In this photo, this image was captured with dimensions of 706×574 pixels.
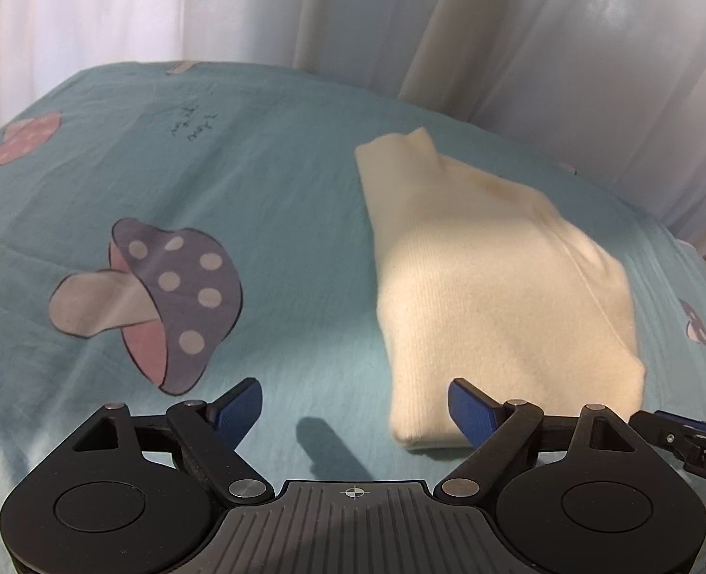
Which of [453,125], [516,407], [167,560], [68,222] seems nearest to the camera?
[167,560]

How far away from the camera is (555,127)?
538mm

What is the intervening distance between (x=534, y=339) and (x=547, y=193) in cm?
29.8

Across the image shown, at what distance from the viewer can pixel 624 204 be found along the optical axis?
1.557ft

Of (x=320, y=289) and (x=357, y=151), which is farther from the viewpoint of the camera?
(x=357, y=151)

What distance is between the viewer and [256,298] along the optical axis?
22.5 cm

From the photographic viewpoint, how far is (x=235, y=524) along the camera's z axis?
49mm

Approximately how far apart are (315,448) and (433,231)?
149 millimetres

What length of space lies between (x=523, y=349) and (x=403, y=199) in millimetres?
130

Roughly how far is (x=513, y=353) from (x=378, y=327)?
0.09 meters

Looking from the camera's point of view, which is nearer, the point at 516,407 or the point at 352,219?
the point at 516,407

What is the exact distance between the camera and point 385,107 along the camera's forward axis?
0.45 m

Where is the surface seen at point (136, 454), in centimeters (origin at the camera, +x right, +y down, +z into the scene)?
(-4.9, 3.7, 6.4)

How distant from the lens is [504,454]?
2.76 inches

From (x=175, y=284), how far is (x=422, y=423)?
17.4cm

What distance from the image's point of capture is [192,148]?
315 millimetres

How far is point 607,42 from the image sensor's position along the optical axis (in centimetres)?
37.9

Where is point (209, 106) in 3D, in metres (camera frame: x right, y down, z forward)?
(-0.173, -0.219, 0.373)

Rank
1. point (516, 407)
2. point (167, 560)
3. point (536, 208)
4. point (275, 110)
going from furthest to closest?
point (275, 110), point (536, 208), point (516, 407), point (167, 560)

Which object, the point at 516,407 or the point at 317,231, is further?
the point at 317,231

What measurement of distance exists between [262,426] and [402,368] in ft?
0.26

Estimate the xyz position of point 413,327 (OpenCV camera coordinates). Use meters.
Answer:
(0.031, 0.021, 0.185)

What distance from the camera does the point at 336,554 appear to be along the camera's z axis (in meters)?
0.04
